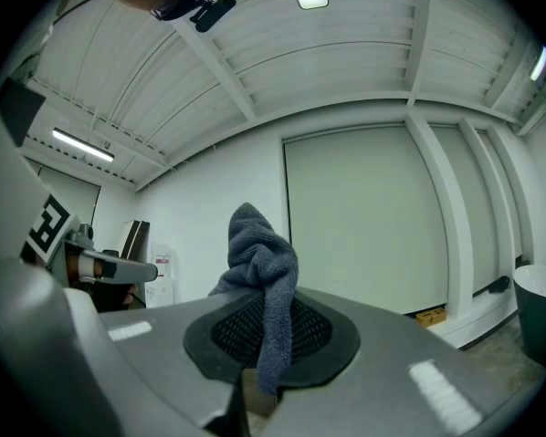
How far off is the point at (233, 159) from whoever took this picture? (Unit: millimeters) It's about 1568 millimeters away.
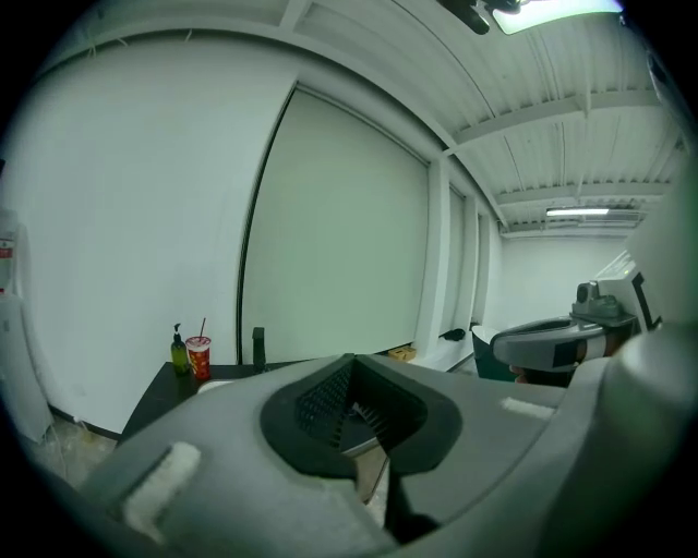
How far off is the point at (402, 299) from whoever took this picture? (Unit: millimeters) It's about 1389 millimeters away.
